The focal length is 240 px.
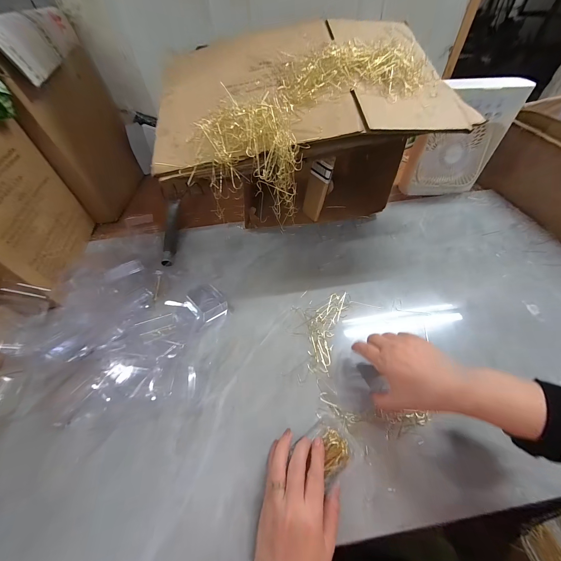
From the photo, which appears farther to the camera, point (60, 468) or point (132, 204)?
point (132, 204)

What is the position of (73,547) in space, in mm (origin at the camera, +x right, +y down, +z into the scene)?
(-246, 317, 284)

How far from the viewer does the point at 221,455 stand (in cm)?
32.7

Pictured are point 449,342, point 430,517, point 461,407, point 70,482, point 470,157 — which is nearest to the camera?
point 461,407

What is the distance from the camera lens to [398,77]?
0.398 m

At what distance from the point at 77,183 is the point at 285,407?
69.4cm

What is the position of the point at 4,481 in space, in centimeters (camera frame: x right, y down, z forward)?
(-37.1, 27.0, 32.2)

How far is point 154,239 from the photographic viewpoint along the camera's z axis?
563 mm

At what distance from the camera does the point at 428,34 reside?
2.461ft

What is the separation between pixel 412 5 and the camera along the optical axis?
71.1 cm

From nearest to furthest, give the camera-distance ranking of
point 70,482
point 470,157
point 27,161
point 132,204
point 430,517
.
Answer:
point 430,517, point 70,482, point 27,161, point 470,157, point 132,204

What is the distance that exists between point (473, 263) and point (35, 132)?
96.6 centimetres

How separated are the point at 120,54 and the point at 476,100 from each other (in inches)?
36.96

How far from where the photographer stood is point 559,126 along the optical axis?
546 millimetres

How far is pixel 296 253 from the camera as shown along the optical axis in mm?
545

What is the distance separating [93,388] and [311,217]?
1.833 feet

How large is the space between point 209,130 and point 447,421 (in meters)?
0.539

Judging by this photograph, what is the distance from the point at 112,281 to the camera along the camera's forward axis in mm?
487

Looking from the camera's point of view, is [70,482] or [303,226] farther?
[303,226]

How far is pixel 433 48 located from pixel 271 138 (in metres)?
0.857

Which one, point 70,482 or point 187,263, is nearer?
point 70,482

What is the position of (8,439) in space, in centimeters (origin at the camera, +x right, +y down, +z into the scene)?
(-39.2, 22.9, 34.6)

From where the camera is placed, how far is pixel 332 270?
20.39 inches
